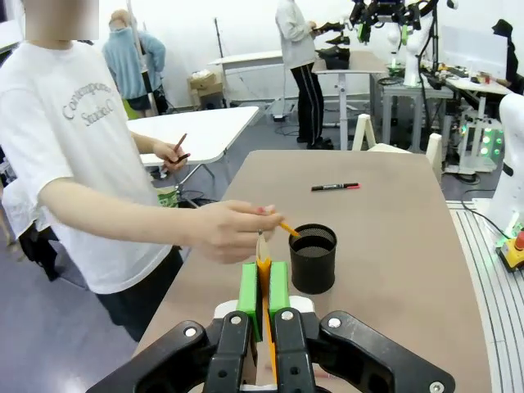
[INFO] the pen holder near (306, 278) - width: 72 mm
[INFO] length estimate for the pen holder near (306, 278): 128 mm
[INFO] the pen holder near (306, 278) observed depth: 498 mm
